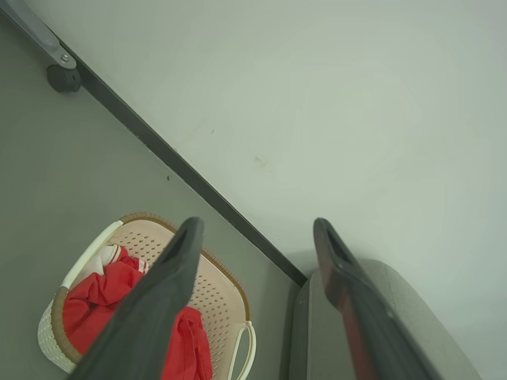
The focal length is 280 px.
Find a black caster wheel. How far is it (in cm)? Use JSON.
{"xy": [63, 78], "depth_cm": 53.0}
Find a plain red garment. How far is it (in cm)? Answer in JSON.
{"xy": [93, 299], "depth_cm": 38.7}
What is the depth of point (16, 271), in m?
0.381
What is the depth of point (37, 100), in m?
0.509
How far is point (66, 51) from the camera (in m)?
0.535
